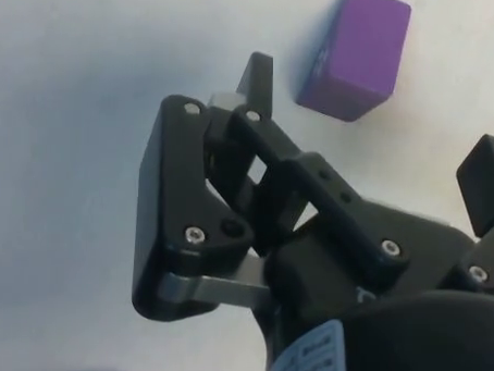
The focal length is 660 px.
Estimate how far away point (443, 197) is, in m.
0.334
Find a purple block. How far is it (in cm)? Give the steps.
Pixel: (354, 74)
Edge pixels: (325, 41), (397, 74)
Apparent size = √((397 - 325)² + (74 - 41)²) = 79 px
True size ≈ 3.3 cm
Depth = focal length · true size / apparent size = 660 · 3.3 / 79 = 27.6 cm
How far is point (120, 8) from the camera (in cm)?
27.6
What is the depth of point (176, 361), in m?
0.403
